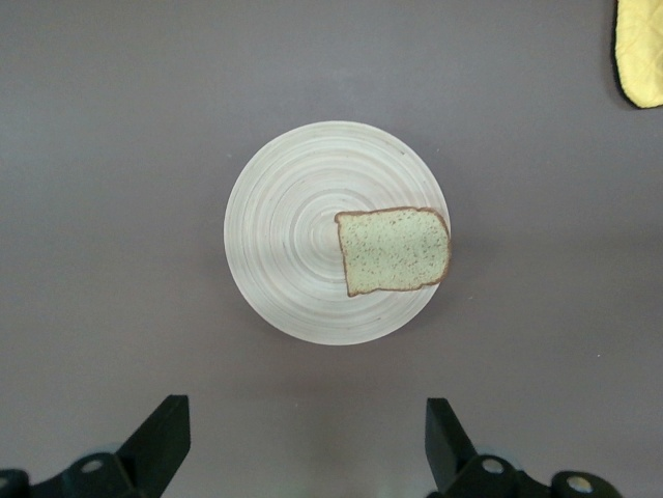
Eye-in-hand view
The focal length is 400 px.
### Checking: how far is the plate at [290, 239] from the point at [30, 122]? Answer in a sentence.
As the crow flies, the plate at [290, 239] to the point at [30, 122] is 393 mm.

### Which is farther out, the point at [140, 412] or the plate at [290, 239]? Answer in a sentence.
Of the point at [140, 412] and the plate at [290, 239], the camera is farther from the point at [140, 412].

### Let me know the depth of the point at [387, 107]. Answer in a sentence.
From the lens, the point at [387, 107] is about 524 mm away.

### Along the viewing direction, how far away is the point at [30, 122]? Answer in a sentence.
The camera sees the point at [30, 122] at a depth of 550 mm.

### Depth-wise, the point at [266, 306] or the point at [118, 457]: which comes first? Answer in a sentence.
Of the two, the point at [266, 306] and the point at [118, 457], the one nearest the camera is the point at [118, 457].

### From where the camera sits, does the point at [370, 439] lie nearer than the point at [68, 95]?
No

